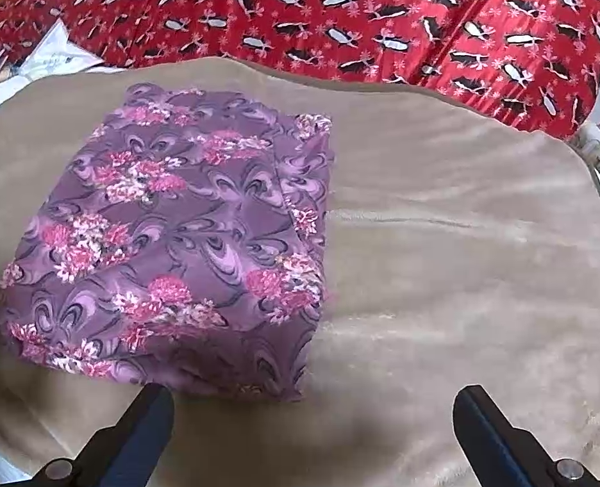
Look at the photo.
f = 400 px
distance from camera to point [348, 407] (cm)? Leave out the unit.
21.0
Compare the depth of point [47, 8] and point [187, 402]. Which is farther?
point [47, 8]
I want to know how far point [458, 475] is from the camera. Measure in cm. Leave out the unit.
18.1
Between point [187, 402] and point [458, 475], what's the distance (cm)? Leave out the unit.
16.1
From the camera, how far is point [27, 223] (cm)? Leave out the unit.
28.5
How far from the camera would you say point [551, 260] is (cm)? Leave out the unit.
29.8
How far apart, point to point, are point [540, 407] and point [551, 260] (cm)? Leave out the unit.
14.7
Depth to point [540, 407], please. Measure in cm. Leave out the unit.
20.4
